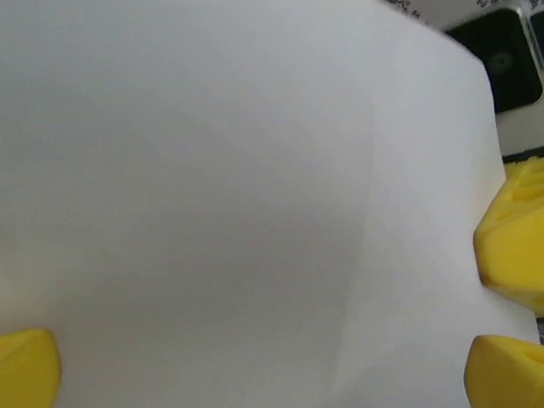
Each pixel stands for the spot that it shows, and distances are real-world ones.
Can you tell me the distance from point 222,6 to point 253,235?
0.06 meters

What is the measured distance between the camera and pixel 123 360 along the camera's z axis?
101 millimetres

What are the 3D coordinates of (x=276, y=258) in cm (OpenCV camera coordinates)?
(0.1, 1.4, 11.4)

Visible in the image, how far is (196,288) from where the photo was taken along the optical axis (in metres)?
0.11

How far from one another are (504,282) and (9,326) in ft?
0.41

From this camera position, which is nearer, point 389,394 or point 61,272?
point 61,272

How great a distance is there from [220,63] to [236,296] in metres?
0.06

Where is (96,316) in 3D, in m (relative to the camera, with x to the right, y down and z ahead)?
(-0.039, 0.025, 0.098)

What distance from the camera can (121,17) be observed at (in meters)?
0.10

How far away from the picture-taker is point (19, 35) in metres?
0.09

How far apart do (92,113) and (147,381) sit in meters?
0.06

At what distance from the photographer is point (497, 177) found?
0.16 metres

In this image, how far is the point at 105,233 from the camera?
98 mm

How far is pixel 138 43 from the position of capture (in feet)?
0.34

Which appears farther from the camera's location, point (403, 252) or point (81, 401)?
point (403, 252)

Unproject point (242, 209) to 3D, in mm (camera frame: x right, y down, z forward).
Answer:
(-7, 1, 110)

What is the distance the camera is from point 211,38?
10.9cm

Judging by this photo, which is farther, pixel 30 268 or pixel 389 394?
pixel 389 394

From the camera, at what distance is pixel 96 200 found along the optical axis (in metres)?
0.10

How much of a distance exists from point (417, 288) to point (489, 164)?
0.06m
